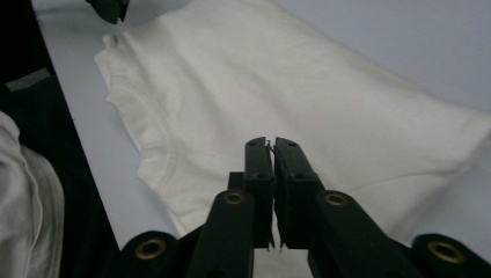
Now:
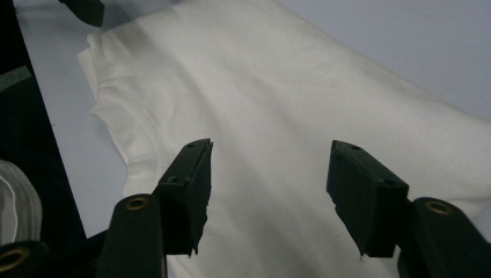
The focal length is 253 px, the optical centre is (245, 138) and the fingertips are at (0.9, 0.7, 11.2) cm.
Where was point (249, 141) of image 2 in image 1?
[247, 129]
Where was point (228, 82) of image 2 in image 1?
[229, 77]
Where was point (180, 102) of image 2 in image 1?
[186, 96]
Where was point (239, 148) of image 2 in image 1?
[238, 135]
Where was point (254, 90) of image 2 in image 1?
[252, 84]
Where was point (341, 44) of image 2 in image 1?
[332, 40]
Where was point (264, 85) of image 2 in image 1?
[261, 78]
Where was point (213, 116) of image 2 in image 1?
[216, 107]
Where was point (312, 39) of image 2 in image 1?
[305, 37]
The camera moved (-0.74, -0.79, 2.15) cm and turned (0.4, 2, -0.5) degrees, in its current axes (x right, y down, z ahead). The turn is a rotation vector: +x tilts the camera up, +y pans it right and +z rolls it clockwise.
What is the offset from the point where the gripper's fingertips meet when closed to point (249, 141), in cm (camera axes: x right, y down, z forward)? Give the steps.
Match in image 1: (247, 129)
Lens distortion: small
Without the rotation = (247, 129) rotated by (-0.4, -2, 0.5) degrees = (238, 131)
Shift in x = 238 - 249 = -11 px
Pixels from centre = 238 - 245 = -7 px
Depth = (focal length * move right - pixels from centre * move ahead) / shift = (253 * (-0.74) - (-7) * 2.15) / (-11) = (-187.22 - (-15.05)) / (-11) = -172.17 / (-11) = 15.7 cm
Right of the camera = (x - centre x) * depth / focal length = (249 - 245) * 15.7 / 253 = 0.2 cm
Down from the camera = (y - centre y) * depth / focal length = (141 - 138) * 15.7 / 253 = 0.2 cm
Offset = (right, down, depth) - fingertips = (0.2, 0.2, 15.7) - (0.9, 0.7, 11.2) = (-0.7, -0.5, 4.5) cm
If I closed now, would that point be between the fingertips? no
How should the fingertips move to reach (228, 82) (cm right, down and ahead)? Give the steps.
Match in image 1: (229, 77)
Lens distortion: small
Without the rotation = (229, 77) rotated by (-0.4, -2, 0.5) degrees = (221, 79)
Shift in x = 221 - 228 = -7 px, too small to triangulate
Depth by eye: about 19.1 cm
Right of the camera = (x - centre x) * depth / focal length = (228 - 245) * 19.1 / 253 = -1.3 cm
Down from the camera = (y - centre y) * depth / focal length = (82 - 138) * 19.1 / 253 = -4.2 cm
Offset = (right, down, depth) - fingertips = (-1.3, -4.2, 19.1) - (0.9, 0.7, 11.2) = (-2.2, -4.9, 7.9) cm
If I closed now, would that point be between the fingertips? no
